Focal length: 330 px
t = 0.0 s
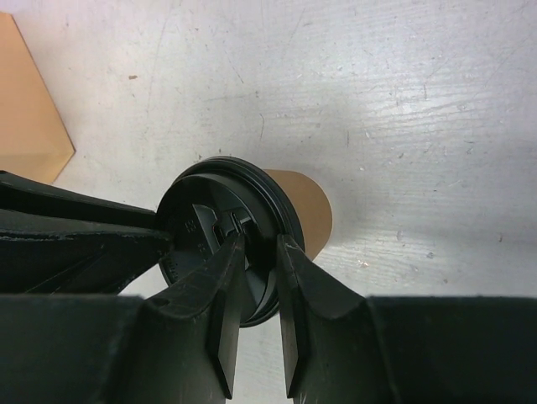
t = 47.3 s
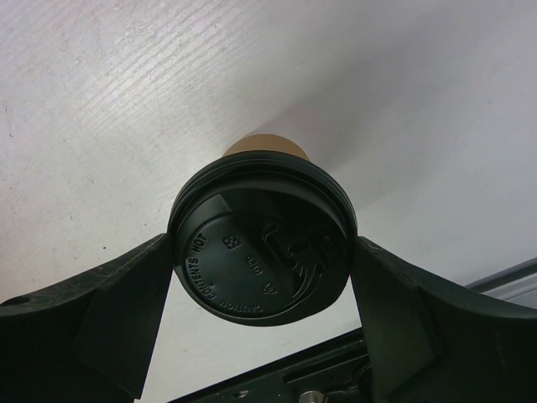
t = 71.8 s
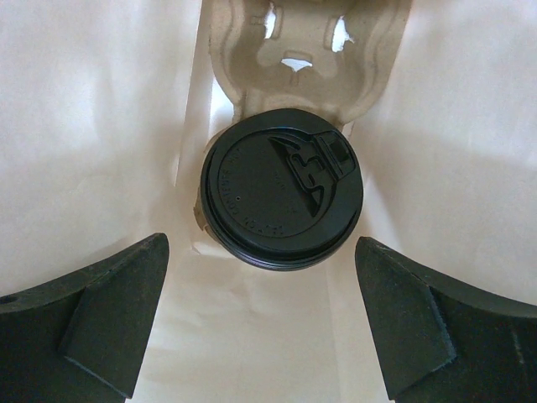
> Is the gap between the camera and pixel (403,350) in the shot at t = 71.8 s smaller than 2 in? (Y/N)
N.
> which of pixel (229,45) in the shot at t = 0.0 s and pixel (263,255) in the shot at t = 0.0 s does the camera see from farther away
Pixel (229,45) in the shot at t = 0.0 s.
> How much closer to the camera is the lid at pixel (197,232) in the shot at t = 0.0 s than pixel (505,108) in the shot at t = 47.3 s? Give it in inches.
1.8 in.
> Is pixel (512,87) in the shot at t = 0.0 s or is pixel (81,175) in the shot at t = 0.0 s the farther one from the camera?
Pixel (81,175) in the shot at t = 0.0 s.
